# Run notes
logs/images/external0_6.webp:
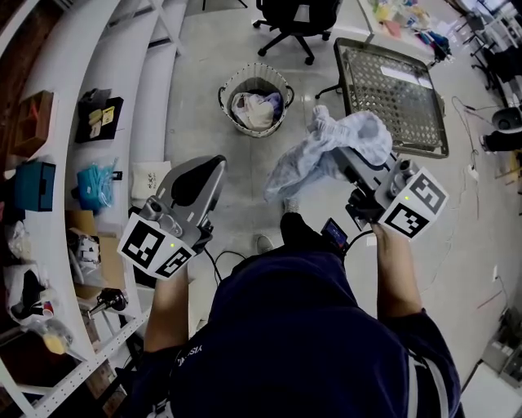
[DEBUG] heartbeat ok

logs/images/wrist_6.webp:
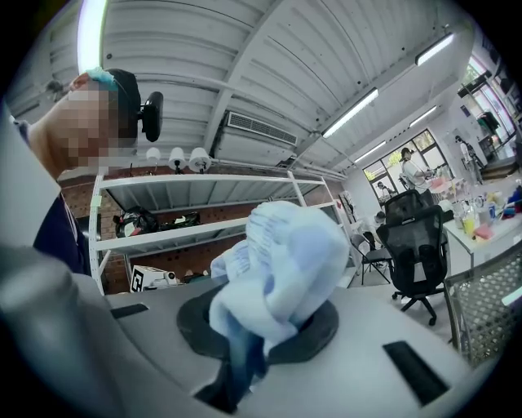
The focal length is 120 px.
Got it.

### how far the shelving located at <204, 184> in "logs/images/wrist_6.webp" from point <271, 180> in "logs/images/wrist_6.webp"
Approx. 2.3 ft

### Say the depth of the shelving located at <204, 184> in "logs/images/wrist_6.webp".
Approx. 3.3 ft

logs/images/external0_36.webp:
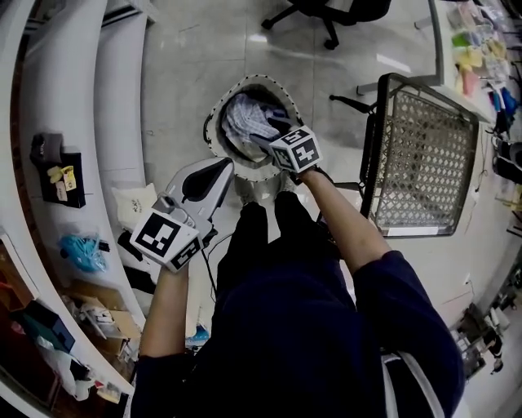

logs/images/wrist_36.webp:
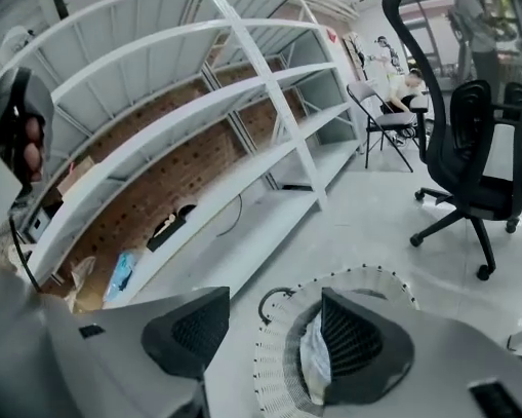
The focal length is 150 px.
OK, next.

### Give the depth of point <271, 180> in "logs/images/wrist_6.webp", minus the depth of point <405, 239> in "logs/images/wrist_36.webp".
2.4 ft

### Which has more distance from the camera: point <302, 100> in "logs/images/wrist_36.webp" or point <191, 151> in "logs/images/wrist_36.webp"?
Point <302, 100> in "logs/images/wrist_36.webp"

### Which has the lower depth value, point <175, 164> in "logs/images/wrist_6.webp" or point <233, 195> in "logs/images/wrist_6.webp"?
Point <175, 164> in "logs/images/wrist_6.webp"

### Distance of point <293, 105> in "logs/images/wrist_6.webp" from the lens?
Approx. 4.8 ft

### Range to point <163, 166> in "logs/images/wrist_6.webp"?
Approx. 4.5 ft

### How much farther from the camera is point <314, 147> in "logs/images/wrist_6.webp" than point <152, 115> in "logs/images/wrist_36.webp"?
5.7 ft

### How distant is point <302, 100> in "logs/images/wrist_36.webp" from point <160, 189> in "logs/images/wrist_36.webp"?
Approx. 5.8 ft

